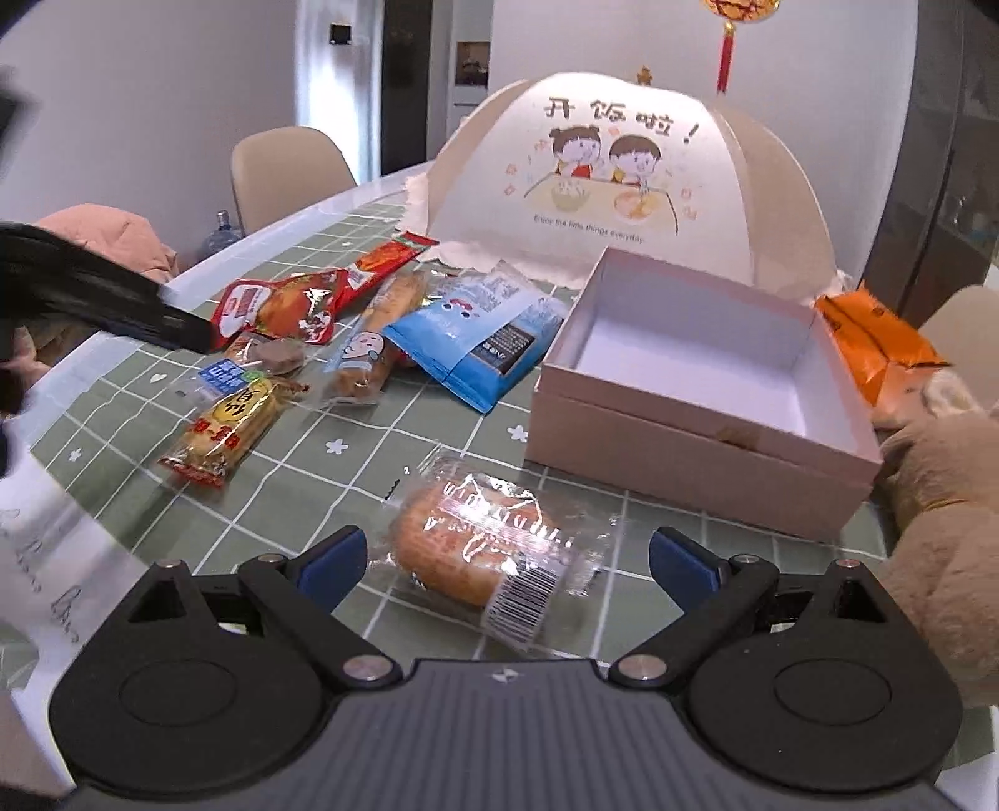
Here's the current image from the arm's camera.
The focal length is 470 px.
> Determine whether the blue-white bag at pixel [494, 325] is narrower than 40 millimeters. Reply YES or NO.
NO
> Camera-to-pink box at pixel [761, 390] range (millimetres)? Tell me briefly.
346 millimeters.
